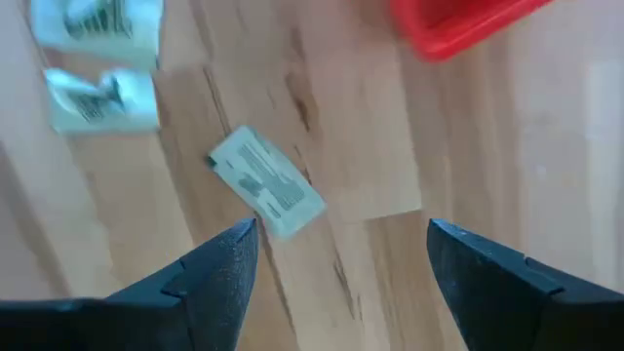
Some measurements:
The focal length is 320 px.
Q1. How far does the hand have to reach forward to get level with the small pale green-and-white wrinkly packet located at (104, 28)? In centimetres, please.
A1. ~8.1 centimetres

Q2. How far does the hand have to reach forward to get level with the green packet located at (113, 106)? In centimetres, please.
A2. ~7.4 centimetres

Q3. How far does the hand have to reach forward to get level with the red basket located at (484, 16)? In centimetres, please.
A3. ~1.8 centimetres

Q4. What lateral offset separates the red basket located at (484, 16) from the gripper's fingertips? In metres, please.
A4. right 0.043 metres

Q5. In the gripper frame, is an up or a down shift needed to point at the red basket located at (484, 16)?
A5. up

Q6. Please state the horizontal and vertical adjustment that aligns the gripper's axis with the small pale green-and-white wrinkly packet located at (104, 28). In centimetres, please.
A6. left 11.9 centimetres, then up 7.0 centimetres

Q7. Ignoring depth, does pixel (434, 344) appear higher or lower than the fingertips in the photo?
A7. lower

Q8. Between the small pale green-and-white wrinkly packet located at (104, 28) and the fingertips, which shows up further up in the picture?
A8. the small pale green-and-white wrinkly packet located at (104, 28)

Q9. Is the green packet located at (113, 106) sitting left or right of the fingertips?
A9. left

